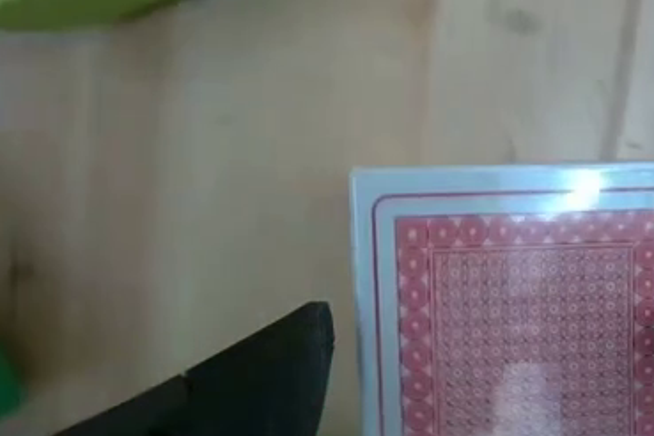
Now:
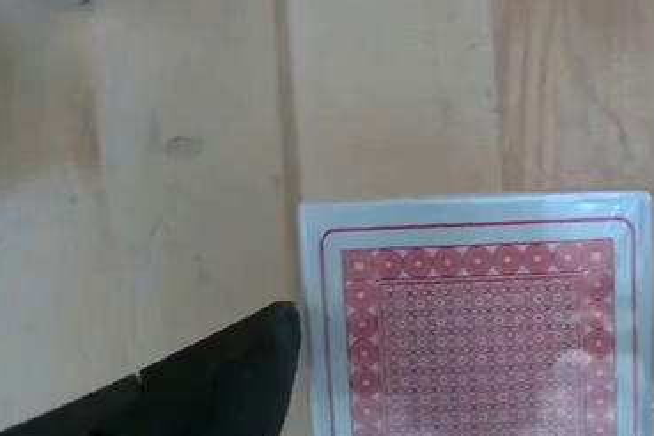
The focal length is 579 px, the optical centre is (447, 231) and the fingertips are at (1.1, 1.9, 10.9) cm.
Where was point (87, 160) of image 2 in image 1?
[419, 15]
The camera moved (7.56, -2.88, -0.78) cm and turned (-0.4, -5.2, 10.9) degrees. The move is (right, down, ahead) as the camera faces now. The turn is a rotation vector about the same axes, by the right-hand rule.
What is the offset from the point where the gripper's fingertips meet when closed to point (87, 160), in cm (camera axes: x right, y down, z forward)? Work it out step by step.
In image 1: (419, 15)
Lens distortion: small
Corrected for the turn = (419, 15) rotated by (0.4, 5.2, -10.9) degrees = (431, 15)
Disparity in x = 431 - 87 = 344 px
Pixels from centre = 431 - 447 = -16 px
Depth = (focal length × move right - pixels from centre × move ahead) / disparity = (579 × 7.56 - (-16) × (-0.78)) / 344 = (4377.24 - 12.48) / 344 = 4364.76 / 344 = 12.7 cm
Right of the camera = (x - centre x) × depth / focal length = (87 - 447) × 12.7 / 579 = -7.9 cm
Down from the camera = (y - centre y) × depth / focal length = (160 - 231) × 12.7 / 579 = -1.6 cm
Offset = (right, down, depth) - fingertips = (-7.9, -1.6, 12.7) - (1.1, 1.9, 10.9) = (-9.0, -3.5, 1.8) cm
Between the fingers? no
